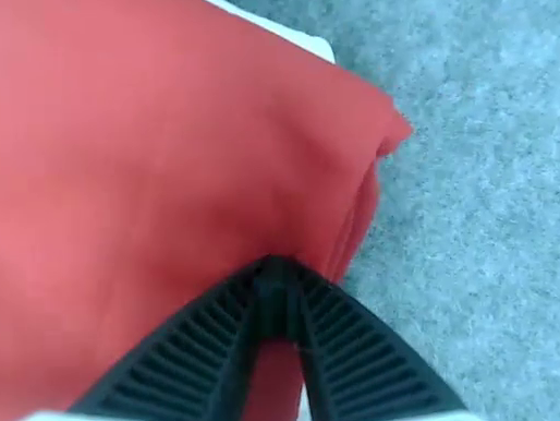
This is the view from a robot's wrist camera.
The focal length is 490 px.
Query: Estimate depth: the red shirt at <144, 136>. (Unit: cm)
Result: 14.0 centimeters
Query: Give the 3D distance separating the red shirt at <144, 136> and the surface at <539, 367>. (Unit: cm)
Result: 14.6 centimeters
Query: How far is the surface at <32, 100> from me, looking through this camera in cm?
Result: 13.8 centimeters
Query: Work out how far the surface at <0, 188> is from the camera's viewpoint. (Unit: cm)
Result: 14.1 centimeters
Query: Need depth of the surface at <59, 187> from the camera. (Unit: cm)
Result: 14.2 centimeters
